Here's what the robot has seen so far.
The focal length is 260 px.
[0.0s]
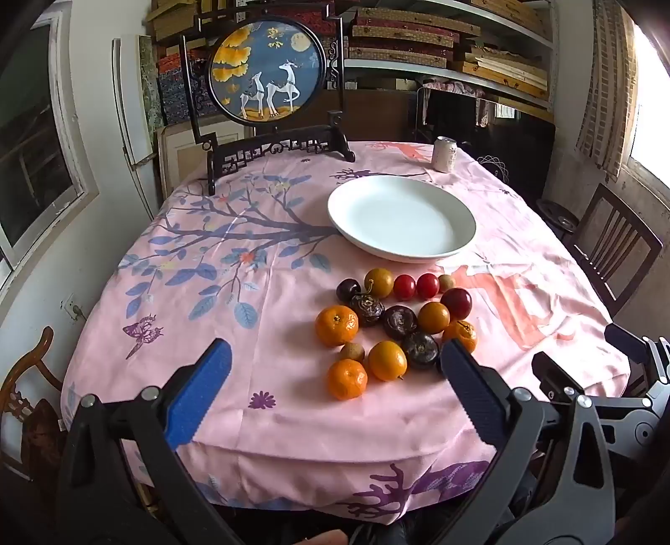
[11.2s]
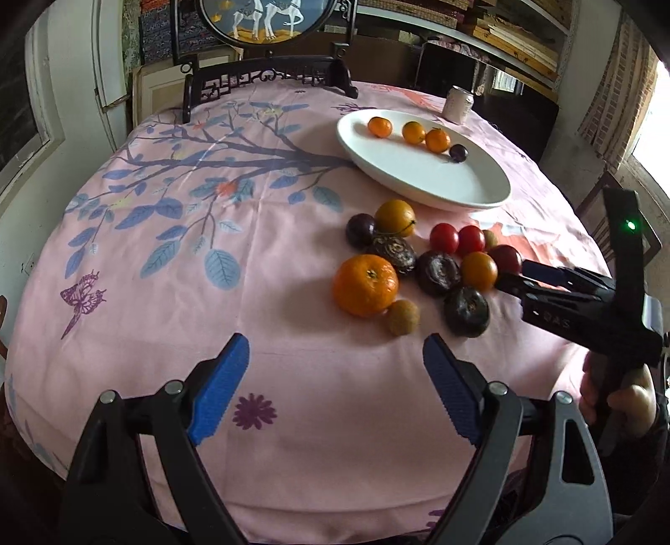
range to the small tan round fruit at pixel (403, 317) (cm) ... 16.6
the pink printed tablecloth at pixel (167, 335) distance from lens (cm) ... 15.1
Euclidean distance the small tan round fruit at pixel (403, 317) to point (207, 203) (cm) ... 21.4
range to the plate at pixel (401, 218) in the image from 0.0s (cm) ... 43.5
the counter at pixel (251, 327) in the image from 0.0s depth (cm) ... 28.2
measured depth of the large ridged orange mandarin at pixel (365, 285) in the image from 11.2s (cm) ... 16.3
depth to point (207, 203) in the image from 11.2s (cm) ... 23.6
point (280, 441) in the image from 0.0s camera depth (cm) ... 17.7
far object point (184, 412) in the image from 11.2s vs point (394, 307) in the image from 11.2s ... point (394, 307) in the image from 11.2s
